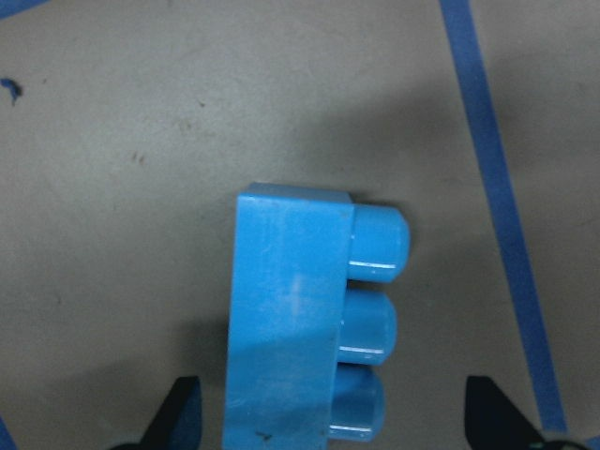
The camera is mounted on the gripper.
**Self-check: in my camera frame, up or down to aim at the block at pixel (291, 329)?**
up

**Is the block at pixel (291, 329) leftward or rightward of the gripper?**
left

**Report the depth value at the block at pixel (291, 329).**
14.8 centimeters

